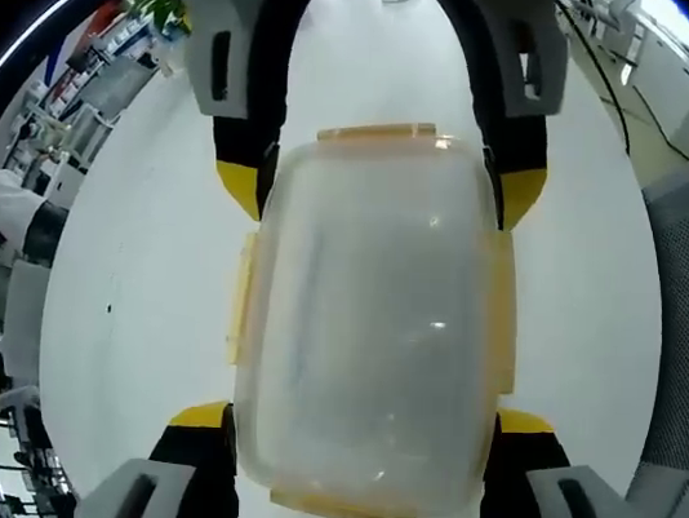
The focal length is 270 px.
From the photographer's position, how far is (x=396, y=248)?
144mm

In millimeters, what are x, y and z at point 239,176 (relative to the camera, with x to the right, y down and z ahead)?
(-46, -36, 109)

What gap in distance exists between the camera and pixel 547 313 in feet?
0.463

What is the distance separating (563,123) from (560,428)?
0.275 m

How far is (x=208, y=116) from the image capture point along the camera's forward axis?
1.105 ft

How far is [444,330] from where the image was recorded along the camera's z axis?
0.124 metres

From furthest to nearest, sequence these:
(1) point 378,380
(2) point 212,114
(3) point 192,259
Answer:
(3) point 192,259, (1) point 378,380, (2) point 212,114

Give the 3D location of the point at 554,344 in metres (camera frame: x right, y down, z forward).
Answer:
(0.136, 0.053, 0.133)

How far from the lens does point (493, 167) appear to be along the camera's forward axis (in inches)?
3.39

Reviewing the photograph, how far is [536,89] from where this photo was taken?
5.5 centimetres

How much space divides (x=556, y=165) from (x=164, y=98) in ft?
2.513

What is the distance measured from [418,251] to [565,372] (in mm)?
131

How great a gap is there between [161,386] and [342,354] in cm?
20.9

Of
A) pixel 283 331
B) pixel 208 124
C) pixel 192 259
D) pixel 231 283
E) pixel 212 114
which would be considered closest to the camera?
pixel 212 114

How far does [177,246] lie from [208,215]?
5.0 cm

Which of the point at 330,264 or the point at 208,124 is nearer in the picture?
the point at 330,264

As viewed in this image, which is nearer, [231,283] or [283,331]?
[283,331]

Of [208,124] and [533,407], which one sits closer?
[533,407]

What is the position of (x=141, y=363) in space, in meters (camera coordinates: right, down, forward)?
(-0.226, 0.106, 0.221)

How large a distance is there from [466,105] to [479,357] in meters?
0.230

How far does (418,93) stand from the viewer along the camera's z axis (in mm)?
236

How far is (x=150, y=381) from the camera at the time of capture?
21.0 cm

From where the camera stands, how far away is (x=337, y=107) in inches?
10.08
